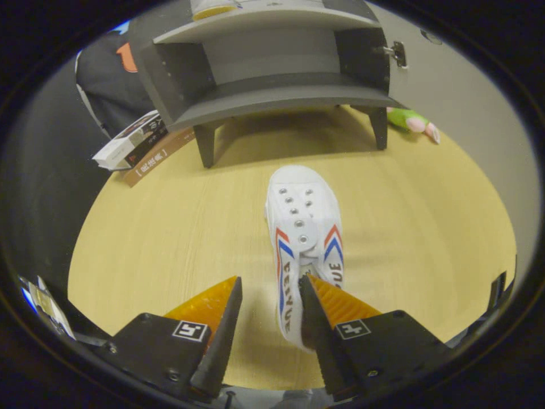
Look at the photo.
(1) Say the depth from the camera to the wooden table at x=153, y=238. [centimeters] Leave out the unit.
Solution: 23.4
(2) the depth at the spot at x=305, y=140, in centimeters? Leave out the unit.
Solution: 35.4
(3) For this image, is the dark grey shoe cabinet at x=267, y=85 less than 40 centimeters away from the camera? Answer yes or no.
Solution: Yes
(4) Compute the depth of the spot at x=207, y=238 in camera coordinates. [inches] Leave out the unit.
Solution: 8.9
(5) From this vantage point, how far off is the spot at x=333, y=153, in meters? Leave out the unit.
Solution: 0.315
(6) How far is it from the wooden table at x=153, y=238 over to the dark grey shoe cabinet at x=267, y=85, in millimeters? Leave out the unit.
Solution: 379
